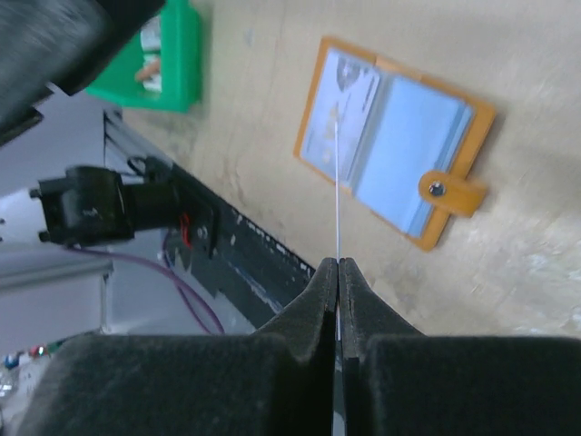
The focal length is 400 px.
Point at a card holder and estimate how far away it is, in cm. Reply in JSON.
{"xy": [413, 124], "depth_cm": 25.9}
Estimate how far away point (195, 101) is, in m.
0.47
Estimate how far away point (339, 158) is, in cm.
31.4
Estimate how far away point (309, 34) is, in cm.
32.7
